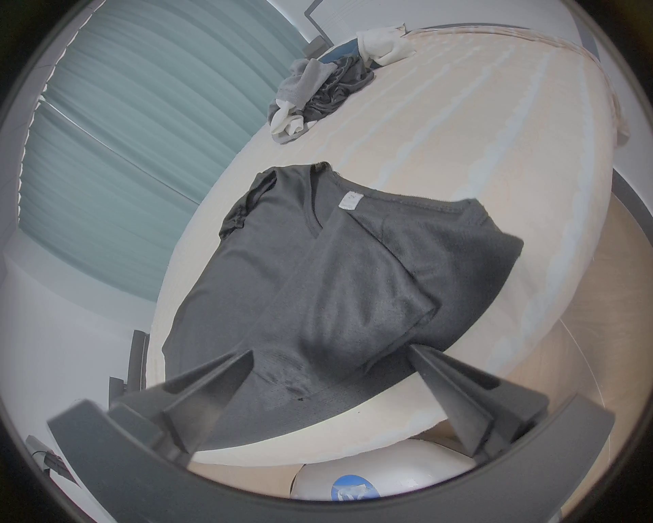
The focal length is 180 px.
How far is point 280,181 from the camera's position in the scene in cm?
26.3

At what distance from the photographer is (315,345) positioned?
11.4cm

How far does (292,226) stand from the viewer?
0.199 m

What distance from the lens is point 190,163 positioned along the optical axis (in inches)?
44.92

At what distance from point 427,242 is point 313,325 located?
0.305 ft

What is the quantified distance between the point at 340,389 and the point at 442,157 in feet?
0.631

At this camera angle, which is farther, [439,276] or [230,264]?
[230,264]

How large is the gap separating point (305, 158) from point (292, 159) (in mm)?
44

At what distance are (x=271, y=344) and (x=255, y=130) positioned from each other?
1.689m

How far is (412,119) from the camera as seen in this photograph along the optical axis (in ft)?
0.527

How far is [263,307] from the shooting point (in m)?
0.169

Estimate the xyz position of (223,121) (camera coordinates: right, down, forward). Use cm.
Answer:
(-82.5, -112.5, 106.2)

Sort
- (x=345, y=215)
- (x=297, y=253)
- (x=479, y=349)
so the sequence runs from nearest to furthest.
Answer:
1. (x=479, y=349)
2. (x=345, y=215)
3. (x=297, y=253)

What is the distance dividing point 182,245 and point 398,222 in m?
1.190

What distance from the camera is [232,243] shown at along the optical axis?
0.953 feet

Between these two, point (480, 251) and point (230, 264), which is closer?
point (480, 251)

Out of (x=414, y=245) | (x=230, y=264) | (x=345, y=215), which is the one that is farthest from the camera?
(x=230, y=264)

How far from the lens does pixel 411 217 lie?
0.373 feet

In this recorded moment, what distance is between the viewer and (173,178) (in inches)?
44.89

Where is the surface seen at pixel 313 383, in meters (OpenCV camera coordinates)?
(-0.009, 0.083, 0.105)

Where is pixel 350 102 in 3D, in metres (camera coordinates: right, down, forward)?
(0.050, -0.329, 0.286)

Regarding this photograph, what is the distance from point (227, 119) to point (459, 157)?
1.690 meters

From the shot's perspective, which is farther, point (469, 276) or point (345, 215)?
point (345, 215)
